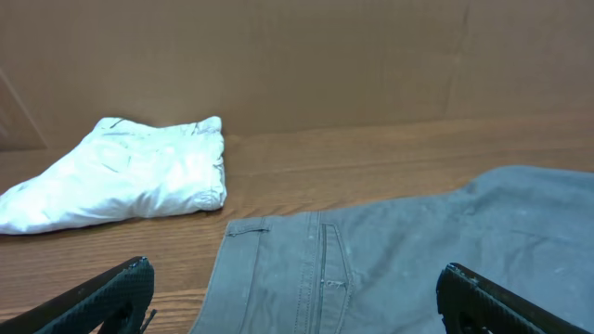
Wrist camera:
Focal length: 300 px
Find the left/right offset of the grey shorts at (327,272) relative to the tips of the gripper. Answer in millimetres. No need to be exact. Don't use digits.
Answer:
thirty millimetres to the right
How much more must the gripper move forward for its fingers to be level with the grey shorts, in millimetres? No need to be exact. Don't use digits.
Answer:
one hundred fifty-eight millimetres
